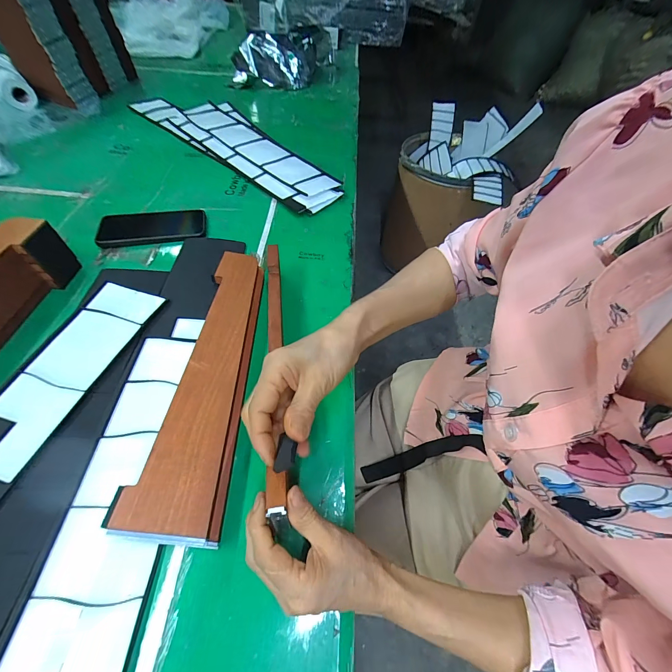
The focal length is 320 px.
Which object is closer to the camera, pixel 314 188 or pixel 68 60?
pixel 314 188

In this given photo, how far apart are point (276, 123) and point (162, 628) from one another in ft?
3.195

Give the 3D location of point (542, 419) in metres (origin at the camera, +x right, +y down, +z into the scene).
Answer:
(0.131, 0.053, 0.200)

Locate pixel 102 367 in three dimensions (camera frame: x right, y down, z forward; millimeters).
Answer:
(-274, 37, 370)

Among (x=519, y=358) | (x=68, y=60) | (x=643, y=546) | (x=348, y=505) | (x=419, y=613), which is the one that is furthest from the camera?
(x=68, y=60)

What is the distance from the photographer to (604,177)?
193 mm

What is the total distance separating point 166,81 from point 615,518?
147.1cm

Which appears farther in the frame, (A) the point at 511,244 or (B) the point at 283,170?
(B) the point at 283,170

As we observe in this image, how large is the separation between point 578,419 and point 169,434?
1.082 ft

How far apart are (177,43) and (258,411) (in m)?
1.551

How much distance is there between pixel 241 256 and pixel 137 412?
0.239 m

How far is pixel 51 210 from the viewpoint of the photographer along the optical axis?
55.7 cm

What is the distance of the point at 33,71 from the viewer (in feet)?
2.403

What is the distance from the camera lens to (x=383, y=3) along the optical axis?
1.239 meters

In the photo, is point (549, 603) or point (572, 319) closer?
point (572, 319)

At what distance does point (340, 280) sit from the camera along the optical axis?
49.6cm

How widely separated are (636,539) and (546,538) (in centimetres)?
19.1

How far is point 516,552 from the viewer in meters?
0.324

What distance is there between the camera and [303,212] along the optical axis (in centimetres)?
58.1

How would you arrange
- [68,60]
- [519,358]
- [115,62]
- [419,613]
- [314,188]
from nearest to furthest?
[519,358], [419,613], [314,188], [68,60], [115,62]

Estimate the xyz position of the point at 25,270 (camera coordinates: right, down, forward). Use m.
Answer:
(-0.402, -0.084, 0.408)

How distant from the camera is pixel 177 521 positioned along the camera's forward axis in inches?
10.40

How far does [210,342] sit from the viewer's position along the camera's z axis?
1.216 feet
